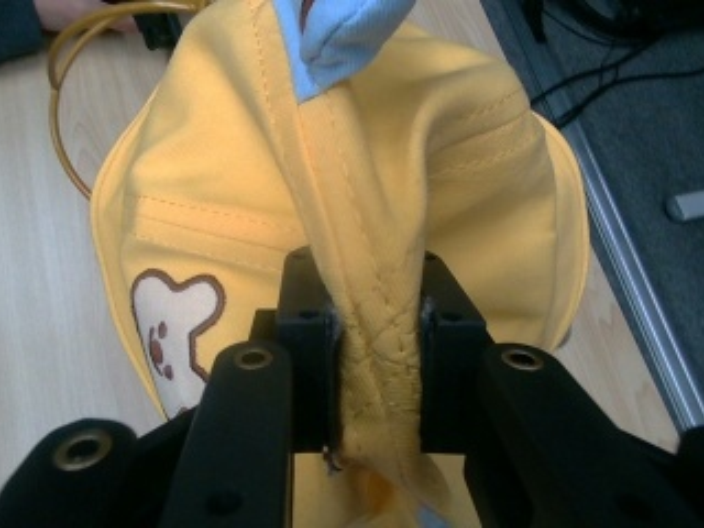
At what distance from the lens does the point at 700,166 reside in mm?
1437

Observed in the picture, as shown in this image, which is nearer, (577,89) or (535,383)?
(535,383)

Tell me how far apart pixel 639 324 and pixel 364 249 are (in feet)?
4.44

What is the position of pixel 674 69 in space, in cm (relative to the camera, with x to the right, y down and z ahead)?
(97.3, -59.2, 153.0)

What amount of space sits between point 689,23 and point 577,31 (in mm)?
379

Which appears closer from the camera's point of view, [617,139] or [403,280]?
[403,280]

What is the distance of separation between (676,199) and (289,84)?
153.9 cm

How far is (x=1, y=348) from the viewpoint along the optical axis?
36.0cm

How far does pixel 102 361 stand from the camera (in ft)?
1.23

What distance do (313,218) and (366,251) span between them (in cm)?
1.1

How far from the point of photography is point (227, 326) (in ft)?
0.39

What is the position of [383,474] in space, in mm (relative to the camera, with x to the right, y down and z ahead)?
(6, 39, 90)

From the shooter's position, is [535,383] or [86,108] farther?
[86,108]

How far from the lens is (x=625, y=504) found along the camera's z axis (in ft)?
0.17

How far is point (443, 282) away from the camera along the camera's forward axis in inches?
3.75

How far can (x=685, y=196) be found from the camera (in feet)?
4.44

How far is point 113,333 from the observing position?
38.5 cm

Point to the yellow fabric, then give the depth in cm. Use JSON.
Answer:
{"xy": [375, 331], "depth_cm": 8.6}
